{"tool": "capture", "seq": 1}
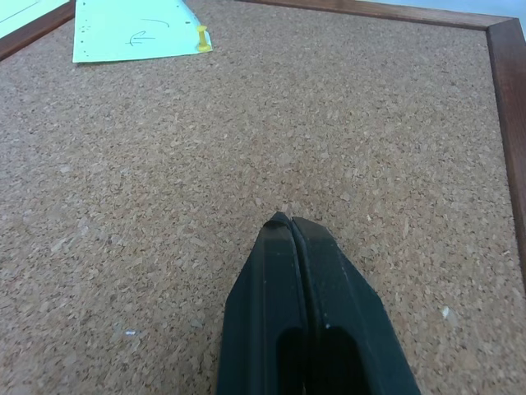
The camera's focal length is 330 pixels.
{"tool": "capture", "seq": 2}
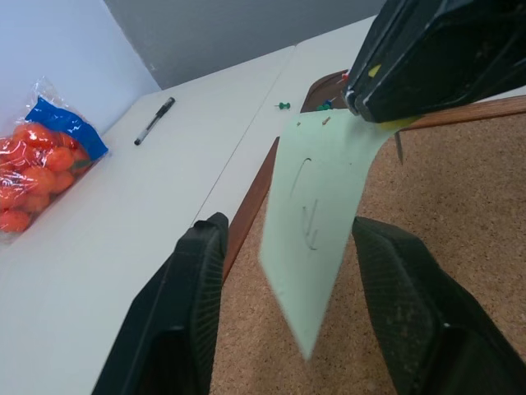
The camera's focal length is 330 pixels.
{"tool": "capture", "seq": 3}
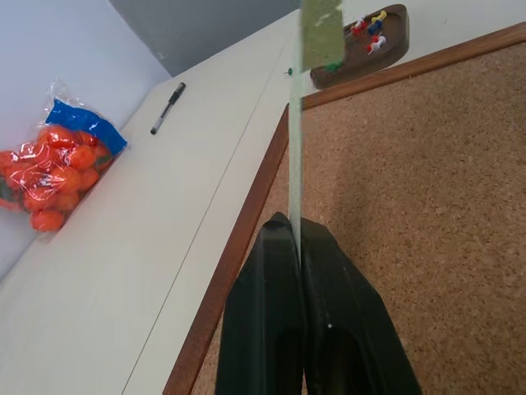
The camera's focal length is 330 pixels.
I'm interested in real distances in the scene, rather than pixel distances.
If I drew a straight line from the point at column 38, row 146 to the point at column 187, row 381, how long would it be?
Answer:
46.3 centimeters.
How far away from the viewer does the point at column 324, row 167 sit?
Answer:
21.4 centimeters.
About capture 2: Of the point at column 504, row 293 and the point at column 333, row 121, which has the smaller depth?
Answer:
The point at column 333, row 121.
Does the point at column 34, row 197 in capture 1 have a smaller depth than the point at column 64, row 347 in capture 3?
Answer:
Yes.
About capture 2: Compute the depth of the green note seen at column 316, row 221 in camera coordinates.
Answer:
10.0 centimeters.
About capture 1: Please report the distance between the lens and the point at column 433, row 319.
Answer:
8.9 centimeters.
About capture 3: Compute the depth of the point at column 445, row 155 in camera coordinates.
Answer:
16.5 centimeters.
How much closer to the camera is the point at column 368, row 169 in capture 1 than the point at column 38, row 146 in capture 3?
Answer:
35.3 centimeters.
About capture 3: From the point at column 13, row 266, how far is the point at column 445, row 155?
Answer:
59.0 centimeters.
